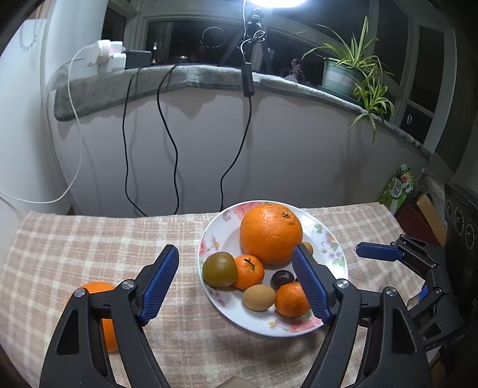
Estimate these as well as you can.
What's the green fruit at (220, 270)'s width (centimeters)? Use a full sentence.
The width across the green fruit at (220, 270) works out to 3.0 cm.
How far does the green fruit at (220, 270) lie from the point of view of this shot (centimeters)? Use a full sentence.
The camera sees the green fruit at (220, 270) at a depth of 14.6 cm.
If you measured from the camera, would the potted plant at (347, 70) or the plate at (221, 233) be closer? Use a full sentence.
The potted plant at (347, 70) and the plate at (221, 233) differ in depth, and the closer of them is the plate.
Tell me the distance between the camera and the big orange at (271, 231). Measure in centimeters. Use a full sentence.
The z-distance from the camera to the big orange at (271, 231) is 18.0 cm.
